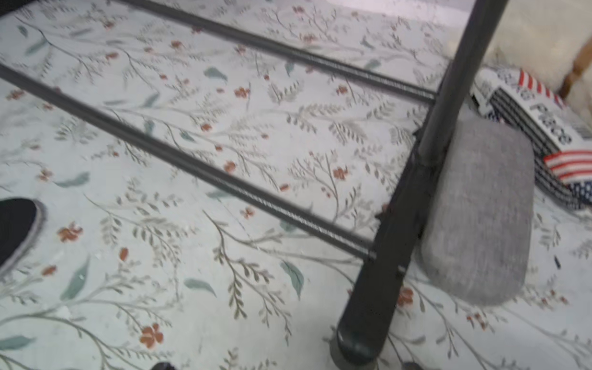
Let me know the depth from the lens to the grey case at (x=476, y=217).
213 mm
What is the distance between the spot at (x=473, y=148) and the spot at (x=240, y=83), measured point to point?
239 mm
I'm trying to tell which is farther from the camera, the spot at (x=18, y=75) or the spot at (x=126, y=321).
the spot at (x=18, y=75)
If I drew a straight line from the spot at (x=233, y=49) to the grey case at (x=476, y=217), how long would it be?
326 mm
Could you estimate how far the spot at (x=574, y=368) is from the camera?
195 mm
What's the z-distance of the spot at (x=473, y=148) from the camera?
253 mm
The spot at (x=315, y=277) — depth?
223 mm
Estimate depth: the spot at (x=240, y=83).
360 mm
